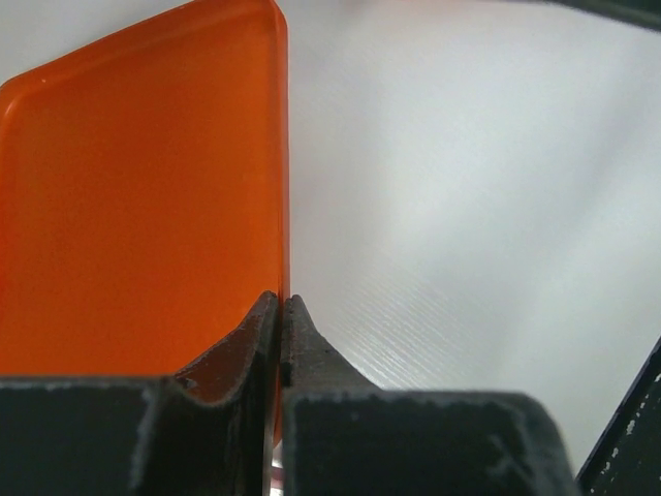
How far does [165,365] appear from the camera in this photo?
16.8cm

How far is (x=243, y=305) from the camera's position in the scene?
16.2 centimetres

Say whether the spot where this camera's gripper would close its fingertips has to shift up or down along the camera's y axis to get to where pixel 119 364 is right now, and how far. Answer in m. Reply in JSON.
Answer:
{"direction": "down", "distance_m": 0.029}

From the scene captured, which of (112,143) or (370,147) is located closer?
(112,143)

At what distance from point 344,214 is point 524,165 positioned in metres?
0.129

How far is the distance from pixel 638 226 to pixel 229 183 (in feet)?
0.957

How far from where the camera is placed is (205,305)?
0.551ft

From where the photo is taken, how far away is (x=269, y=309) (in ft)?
0.405

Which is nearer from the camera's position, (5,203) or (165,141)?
(165,141)

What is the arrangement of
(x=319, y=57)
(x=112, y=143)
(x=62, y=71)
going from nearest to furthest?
(x=112, y=143)
(x=62, y=71)
(x=319, y=57)

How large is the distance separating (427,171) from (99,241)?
19.8cm

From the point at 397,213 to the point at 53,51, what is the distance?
227 mm

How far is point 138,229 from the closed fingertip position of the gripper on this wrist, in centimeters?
8.2

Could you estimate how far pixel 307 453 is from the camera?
0.031 metres

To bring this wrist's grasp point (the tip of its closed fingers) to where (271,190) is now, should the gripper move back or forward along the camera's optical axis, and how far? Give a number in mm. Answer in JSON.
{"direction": "forward", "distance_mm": 21}

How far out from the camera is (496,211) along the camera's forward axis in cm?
29.9

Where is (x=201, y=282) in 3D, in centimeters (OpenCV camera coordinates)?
(-5.0, 1.3, 17.1)

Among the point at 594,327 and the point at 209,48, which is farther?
the point at 594,327

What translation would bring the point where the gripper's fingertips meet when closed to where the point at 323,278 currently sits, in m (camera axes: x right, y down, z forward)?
(0.012, 0.000, 0.122)

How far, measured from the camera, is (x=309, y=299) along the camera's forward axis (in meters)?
0.267

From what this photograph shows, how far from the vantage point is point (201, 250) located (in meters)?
0.174

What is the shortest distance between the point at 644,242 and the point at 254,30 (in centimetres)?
29.6

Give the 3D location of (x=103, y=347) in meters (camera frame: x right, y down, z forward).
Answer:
(-0.096, 0.042, 0.181)

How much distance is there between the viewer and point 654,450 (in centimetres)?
30.2

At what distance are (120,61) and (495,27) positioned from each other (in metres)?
0.245

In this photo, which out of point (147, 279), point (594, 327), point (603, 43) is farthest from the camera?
point (603, 43)

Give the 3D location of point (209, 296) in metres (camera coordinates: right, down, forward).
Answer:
(-0.047, 0.018, 0.168)
